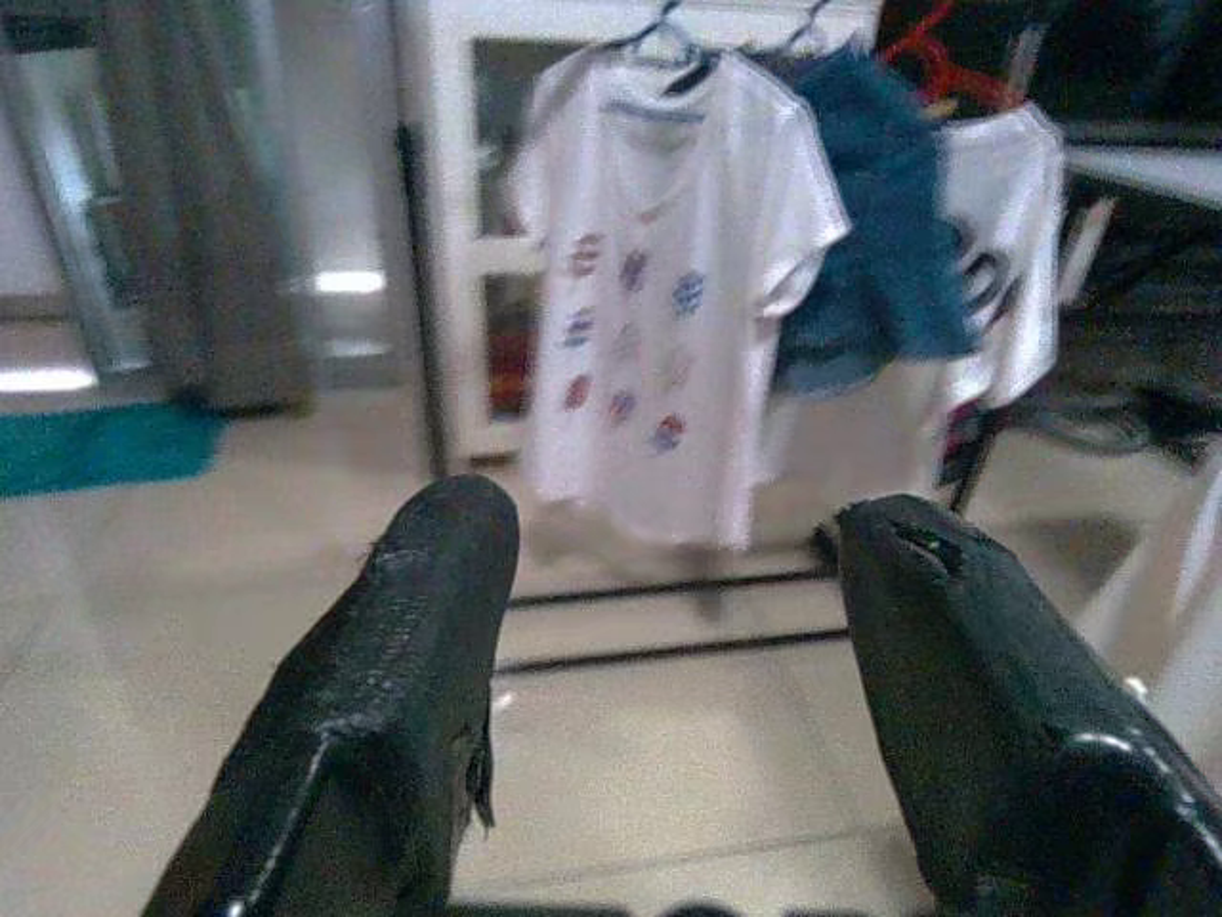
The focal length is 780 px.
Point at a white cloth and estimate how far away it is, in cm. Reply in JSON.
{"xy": [684, 211], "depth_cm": 84.3}
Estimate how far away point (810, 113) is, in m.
0.811
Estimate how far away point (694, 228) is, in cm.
84.3
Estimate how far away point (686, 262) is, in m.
0.862
